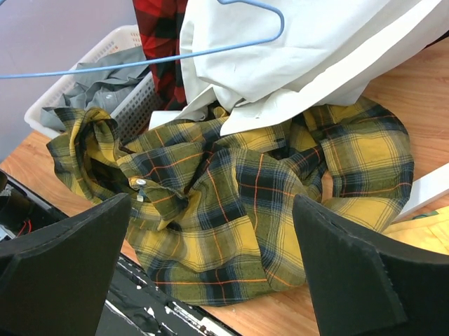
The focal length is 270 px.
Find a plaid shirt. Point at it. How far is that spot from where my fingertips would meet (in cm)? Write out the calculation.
Where the fingertips would meet: pixel (210, 202), depth ≈ 14.9 cm
Plaid shirt: pixel (211, 234), depth ≈ 36.9 cm
Ahead = object depth - fingertip depth = 36.9 - 14.9 = 22.0 cm
Right of the fingertips ≈ -0.8 cm
Down from the fingertips ≈ 7.3 cm
Total distance = sqrt(ahead^2 + right^2 + down^2) = sqrt(22.0^2 + (-0.8)^2 + 7.3^2) = 23.2 cm
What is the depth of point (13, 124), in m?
0.769
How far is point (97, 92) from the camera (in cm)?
55.7
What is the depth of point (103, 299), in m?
0.119
